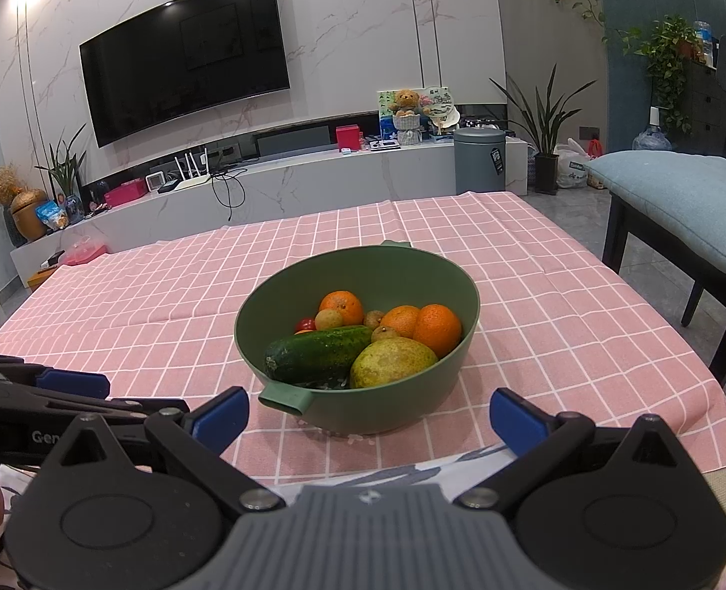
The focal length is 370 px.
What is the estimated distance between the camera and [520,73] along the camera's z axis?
1.74m

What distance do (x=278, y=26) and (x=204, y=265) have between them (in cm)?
157.9

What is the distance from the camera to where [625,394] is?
0.27m

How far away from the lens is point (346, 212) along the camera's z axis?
724mm

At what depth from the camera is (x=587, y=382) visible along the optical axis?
0.952ft

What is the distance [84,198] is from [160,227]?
794 mm

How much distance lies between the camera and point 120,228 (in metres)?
1.83

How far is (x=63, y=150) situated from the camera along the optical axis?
1743 mm

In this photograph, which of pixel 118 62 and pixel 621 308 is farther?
pixel 118 62

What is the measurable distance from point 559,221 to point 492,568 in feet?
6.04

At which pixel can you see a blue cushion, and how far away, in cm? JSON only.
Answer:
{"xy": [686, 201], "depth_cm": 39.6}

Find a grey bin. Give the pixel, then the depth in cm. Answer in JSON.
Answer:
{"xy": [479, 161], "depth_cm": 155.5}

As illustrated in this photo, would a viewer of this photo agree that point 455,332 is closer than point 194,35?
Yes

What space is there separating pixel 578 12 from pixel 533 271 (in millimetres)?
2263

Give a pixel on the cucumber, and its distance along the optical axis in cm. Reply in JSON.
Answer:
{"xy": [321, 353], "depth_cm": 27.8}

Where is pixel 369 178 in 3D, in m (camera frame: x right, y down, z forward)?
(0.029, -0.576, 1.804)

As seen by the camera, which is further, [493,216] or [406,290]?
[493,216]

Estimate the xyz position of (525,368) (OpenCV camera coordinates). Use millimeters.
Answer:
(149, 67, 320)

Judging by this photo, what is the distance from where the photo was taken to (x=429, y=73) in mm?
1764

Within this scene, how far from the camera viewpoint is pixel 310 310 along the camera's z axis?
0.38 metres
